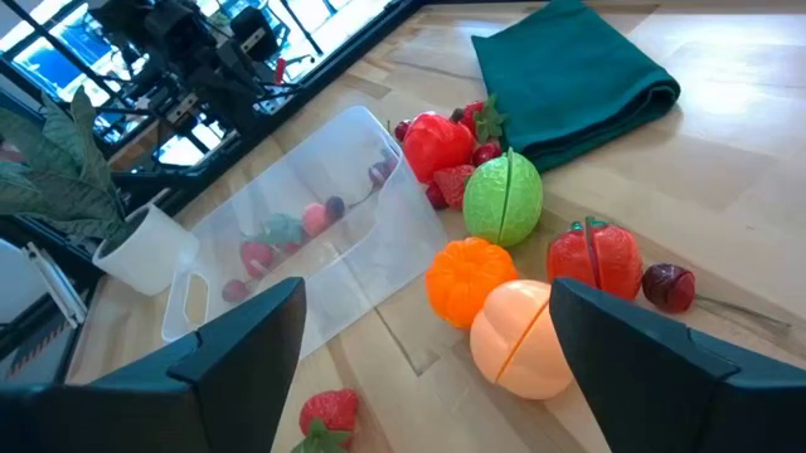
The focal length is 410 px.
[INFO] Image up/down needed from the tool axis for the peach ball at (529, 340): Down
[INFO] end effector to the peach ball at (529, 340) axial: 4.7 centimeters
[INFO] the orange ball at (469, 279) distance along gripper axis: 10.2 centimeters
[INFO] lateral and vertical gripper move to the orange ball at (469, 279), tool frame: 2.6 centimeters to the right / 5.0 centimeters down
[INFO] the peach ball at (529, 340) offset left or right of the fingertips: 4.2 centimeters to the right
